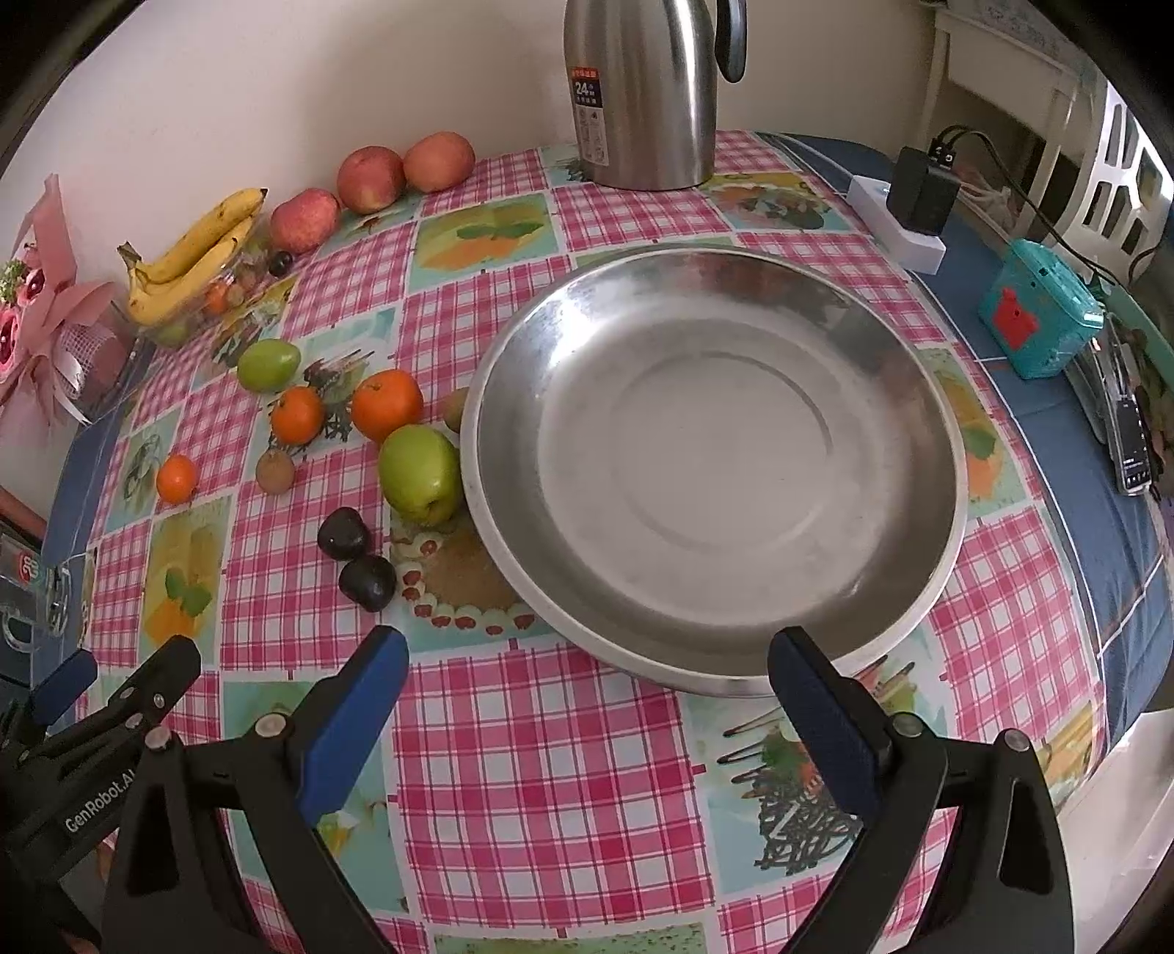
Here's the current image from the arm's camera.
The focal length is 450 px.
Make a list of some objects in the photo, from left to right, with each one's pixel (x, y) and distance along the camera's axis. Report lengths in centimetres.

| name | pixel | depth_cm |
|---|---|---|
| green lime | [269, 365] | 24.2 |
| red peach | [300, 224] | 32.1 |
| red peach | [370, 179] | 32.6 |
| green apple | [419, 468] | 18.0 |
| red peach | [441, 161] | 32.4 |
| large metal tray | [679, 458] | 20.5 |

